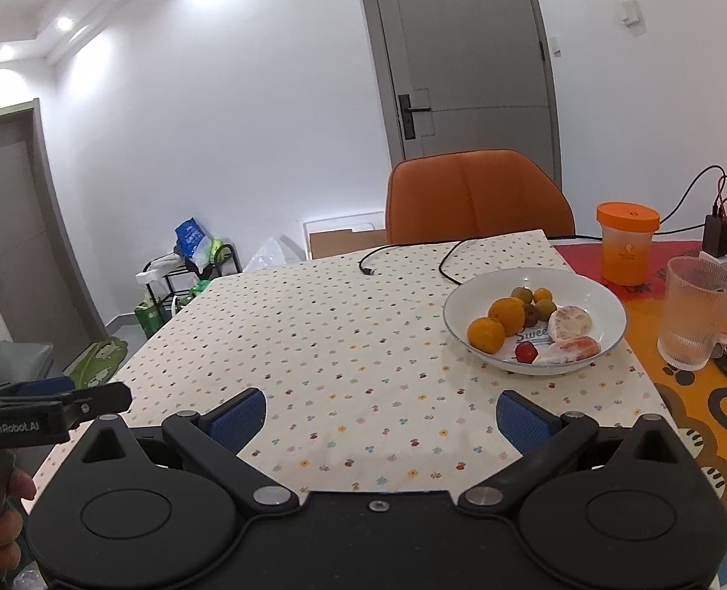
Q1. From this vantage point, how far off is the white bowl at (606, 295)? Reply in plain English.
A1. Depth: 35.4cm.

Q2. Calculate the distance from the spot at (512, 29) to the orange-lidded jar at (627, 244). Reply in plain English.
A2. 162.1cm or so.

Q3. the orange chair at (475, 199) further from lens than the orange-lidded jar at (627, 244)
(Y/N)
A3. Y

